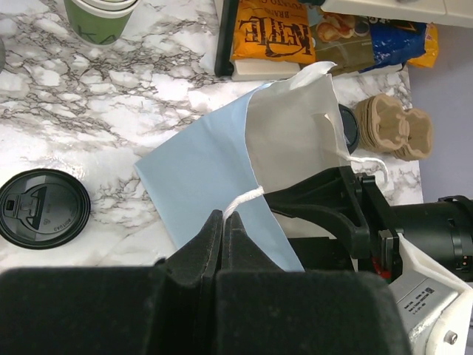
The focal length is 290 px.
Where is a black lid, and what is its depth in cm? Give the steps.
Position in the image: (45, 203)
Edge pixels: (45, 168), (45, 248)
Apparent size = 248 − 168 = 80 px
True size ≈ 9.0 cm
Distance from the camera = focal length × true size / apparent size = 290 × 9.0 / 80 = 32.6 cm
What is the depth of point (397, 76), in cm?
73.8
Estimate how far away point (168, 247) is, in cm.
42.6
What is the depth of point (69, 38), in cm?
38.0
